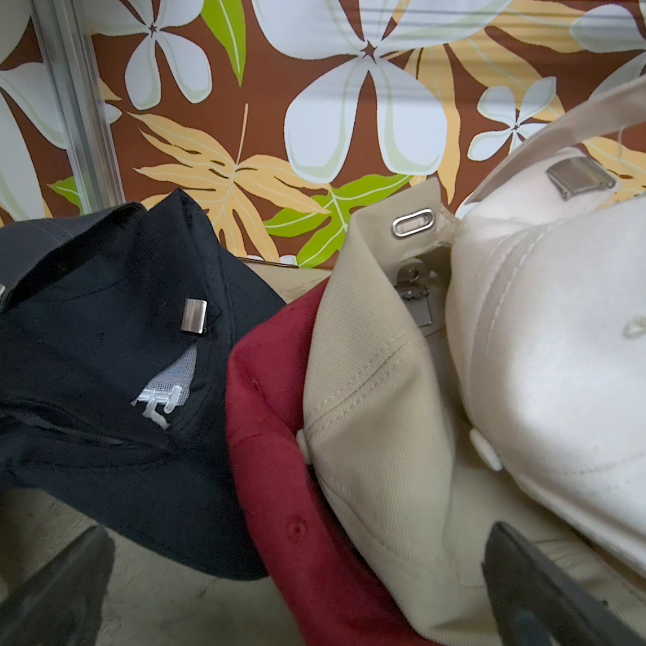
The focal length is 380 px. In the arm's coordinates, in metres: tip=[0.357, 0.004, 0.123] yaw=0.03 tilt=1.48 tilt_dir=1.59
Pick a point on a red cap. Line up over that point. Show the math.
Red cap: pixel (359, 636)
Spot straight below the gripper: (297, 620)
Gap right in the image ~ 0.019 m
Gap up in the image ~ -0.003 m
Image right, in the arm's axes = (cos(yaw), sin(yaw)) = (cos(0.03), sin(0.03)) = (1.000, 0.030)
Image up, in the arm's axes = (-sin(yaw), cos(yaw)) = (-0.030, 1.000)
Move = gap right * image right + gap up * image up = 0.019 * (1.000, 0.030) + (-0.003) * (-0.030, 1.000) = (0.019, -0.002) m
Goal = tip + move = (0.357, 0.004) + (0.019, -0.002) = (0.376, 0.002) m
Length of the move = sqrt(0.019**2 + (-0.002)**2) = 0.019 m
Lined up before moving (within 0.02 m)? 0.019 < 0.02, so yes
